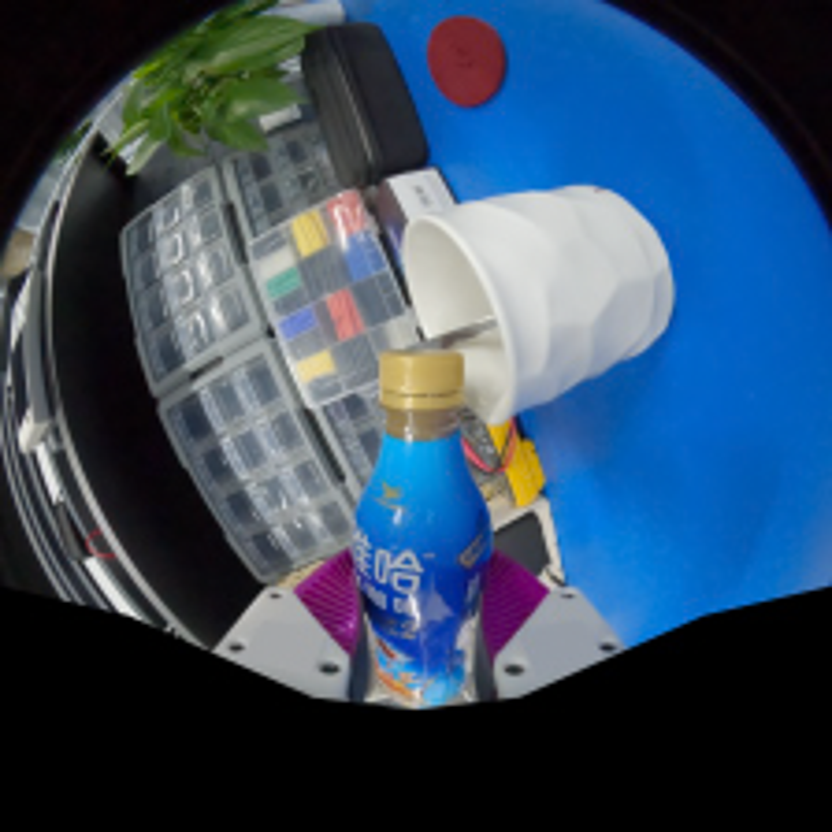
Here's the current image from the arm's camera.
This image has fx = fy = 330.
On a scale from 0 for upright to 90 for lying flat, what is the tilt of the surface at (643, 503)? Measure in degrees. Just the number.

90

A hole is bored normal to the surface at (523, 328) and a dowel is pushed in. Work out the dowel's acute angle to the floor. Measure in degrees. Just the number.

4

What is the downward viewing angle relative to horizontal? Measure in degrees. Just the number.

9

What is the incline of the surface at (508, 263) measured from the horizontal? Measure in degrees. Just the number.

87

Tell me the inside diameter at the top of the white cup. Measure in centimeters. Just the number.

7

